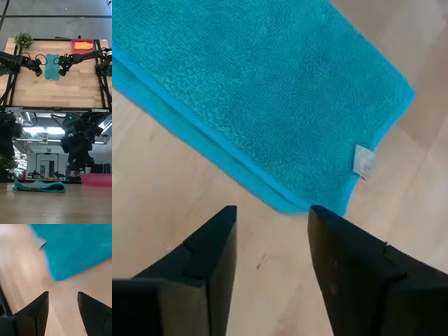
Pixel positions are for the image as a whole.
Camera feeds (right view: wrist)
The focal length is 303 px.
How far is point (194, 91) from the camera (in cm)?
19.9
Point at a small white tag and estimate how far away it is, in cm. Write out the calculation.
Location: (364, 161)
Edges: (360, 177), (365, 148)
Apparent size = √((365 - 360)² + (177 - 148)²) = 29 px
Actual size ≈ 2.4 cm
Depth = focal length × actual size / apparent size = 303 × 2.4 / 29 = 25.1 cm
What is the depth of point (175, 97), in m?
0.195
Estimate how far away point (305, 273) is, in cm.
21.8
